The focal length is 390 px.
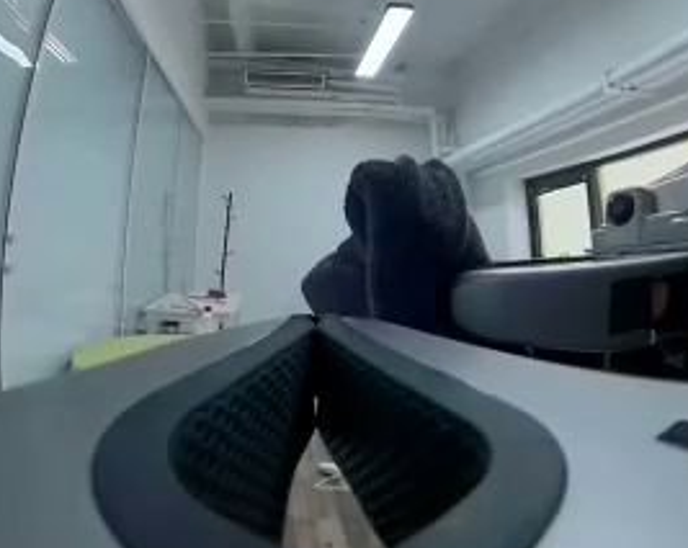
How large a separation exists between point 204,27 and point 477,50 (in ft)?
9.124

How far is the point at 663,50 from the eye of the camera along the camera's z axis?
5.188ft

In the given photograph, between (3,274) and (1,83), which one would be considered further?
(3,274)

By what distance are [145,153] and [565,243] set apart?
11.711ft

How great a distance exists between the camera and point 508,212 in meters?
3.772

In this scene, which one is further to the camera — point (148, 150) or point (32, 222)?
point (148, 150)

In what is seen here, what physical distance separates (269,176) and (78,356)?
2.802 meters

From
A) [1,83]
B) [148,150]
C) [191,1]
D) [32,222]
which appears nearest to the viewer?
[1,83]

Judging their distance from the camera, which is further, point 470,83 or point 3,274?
point 470,83

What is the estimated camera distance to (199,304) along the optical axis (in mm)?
2609

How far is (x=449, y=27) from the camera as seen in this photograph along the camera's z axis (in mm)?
2982

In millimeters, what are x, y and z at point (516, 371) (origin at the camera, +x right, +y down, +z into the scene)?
(34, 21, 80)

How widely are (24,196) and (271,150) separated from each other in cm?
303.7

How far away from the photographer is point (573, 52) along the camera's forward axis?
93.21 inches

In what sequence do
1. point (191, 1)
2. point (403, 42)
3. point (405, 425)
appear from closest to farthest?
1. point (405, 425)
2. point (191, 1)
3. point (403, 42)

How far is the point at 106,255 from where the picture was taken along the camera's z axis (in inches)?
67.72

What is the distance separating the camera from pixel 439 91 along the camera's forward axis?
4021 millimetres

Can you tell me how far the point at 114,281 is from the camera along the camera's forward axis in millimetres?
1835

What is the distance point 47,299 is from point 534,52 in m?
3.610

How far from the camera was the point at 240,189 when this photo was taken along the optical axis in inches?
148.62

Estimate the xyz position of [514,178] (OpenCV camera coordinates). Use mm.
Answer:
(1696, -857, 3668)

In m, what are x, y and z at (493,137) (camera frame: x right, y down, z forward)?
(1.333, -1.121, 3.177)

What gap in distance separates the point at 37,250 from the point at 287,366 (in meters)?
1.441
